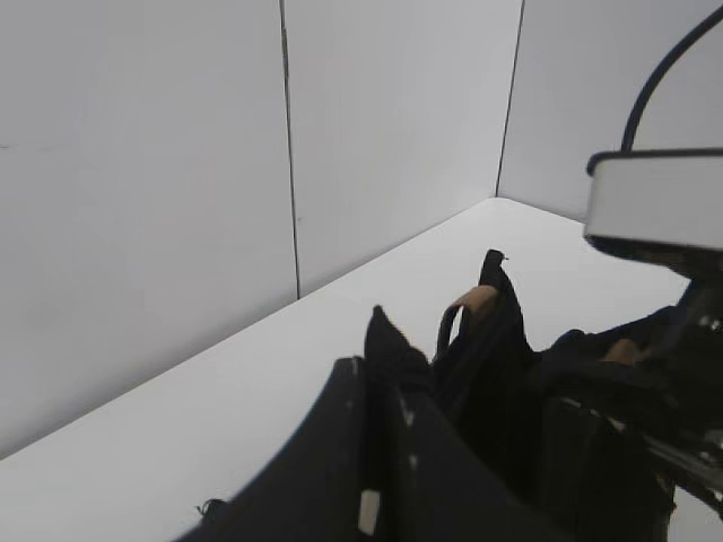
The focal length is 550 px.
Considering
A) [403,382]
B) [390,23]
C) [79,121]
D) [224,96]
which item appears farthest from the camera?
[390,23]

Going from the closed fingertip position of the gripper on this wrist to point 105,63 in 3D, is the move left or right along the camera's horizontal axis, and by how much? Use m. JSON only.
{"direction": "left", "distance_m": 0.181}

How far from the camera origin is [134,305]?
18.88 inches

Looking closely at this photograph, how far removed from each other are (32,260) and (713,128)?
2.360 feet

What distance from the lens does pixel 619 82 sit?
71.3 centimetres

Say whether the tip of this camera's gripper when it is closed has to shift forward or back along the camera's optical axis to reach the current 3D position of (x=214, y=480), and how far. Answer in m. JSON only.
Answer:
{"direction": "forward", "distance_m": 0.294}

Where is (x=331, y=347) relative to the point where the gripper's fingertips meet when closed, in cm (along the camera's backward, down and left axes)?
(-42.5, 6.2, 3.2)

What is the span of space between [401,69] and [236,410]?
15.61 inches

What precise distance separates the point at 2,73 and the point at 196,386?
0.29m

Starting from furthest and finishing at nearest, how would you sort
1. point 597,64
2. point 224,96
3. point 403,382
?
point 597,64
point 224,96
point 403,382

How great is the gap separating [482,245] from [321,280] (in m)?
0.22

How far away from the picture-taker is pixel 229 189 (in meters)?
0.51

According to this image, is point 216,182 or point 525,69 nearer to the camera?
point 216,182

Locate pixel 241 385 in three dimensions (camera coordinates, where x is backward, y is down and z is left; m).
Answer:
(-0.499, 0.120, 0.108)

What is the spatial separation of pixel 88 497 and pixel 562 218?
2.169ft

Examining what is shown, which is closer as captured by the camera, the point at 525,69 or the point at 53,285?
the point at 53,285

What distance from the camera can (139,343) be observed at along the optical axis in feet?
1.63

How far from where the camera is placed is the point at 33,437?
0.46 meters

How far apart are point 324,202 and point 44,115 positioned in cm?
28.9

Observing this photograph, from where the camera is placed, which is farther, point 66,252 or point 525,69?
point 525,69

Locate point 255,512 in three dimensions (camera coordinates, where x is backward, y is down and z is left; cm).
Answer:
(-6.6, 3.1, 1.3)

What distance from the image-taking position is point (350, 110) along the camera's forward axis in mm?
583

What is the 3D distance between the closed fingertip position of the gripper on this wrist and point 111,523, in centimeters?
35.2

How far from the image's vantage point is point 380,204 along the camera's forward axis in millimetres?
677

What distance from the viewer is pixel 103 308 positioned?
459mm

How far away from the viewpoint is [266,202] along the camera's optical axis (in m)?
0.54

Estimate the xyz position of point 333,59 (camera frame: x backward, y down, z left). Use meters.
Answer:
(-0.543, -0.188, 0.027)
